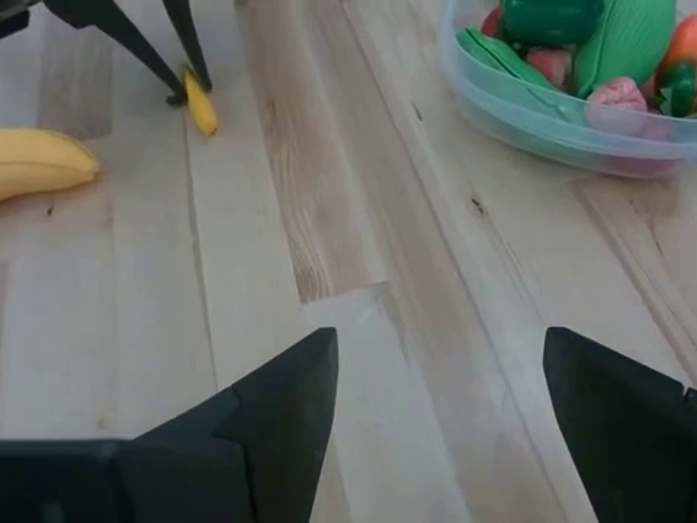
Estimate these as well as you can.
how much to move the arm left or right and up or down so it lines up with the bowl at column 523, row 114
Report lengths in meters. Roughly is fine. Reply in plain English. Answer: Go 0.05 meters to the right and 0.04 meters up.
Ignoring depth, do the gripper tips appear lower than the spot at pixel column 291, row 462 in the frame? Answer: No.
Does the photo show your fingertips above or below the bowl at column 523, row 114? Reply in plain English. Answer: The fingertips appear below the bowl at column 523, row 114 in the photo.
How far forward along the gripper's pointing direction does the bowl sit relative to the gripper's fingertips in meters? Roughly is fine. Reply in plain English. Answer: Around 0.15 meters forward.
